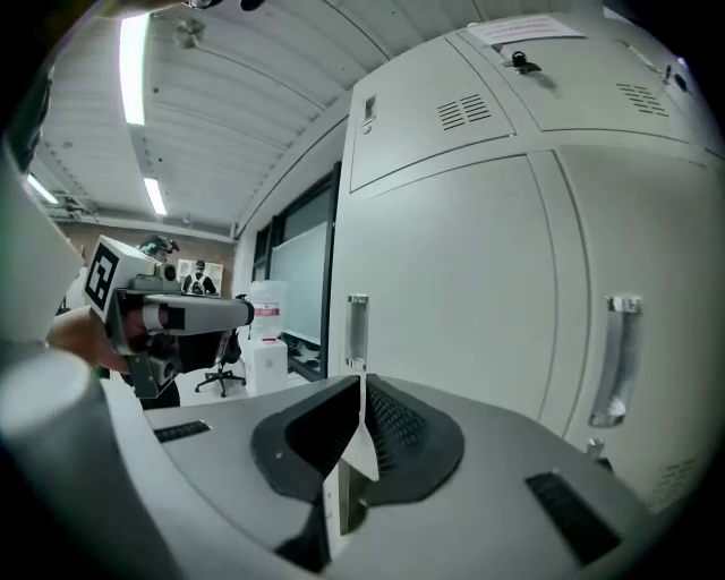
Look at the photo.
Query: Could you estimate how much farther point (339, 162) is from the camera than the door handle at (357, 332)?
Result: Estimated 47.8 inches.
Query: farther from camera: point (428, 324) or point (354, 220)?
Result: Point (354, 220), by depth.
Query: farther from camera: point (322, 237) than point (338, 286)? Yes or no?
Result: yes
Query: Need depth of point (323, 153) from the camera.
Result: Point (323, 153) sits about 52.7 inches away.
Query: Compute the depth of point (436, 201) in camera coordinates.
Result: Estimated at 6.7 inches.
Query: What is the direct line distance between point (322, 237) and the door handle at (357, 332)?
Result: Roughly 63.2 inches.
